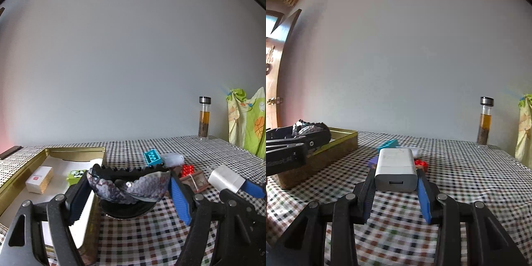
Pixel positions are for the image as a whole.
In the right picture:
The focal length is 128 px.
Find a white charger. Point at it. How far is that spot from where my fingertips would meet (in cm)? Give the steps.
Where the fingertips would meet: pixel (395, 174), depth: about 12.9 cm
White charger: pixel (396, 168), depth: about 10.8 cm
Forward = object depth - fingertip depth = 10.8 - 12.9 = -2.1 cm
Right of the fingertips: about 0.0 cm
Down from the fingertips: about -1.1 cm
Distance = sqrt(forward^2 + right^2 + down^2) = sqrt((-2.1)^2 + 0.0^2 + (-1.1)^2) = 2.4 cm
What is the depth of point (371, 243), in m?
0.103
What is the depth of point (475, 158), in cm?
34.7
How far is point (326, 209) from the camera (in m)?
0.064
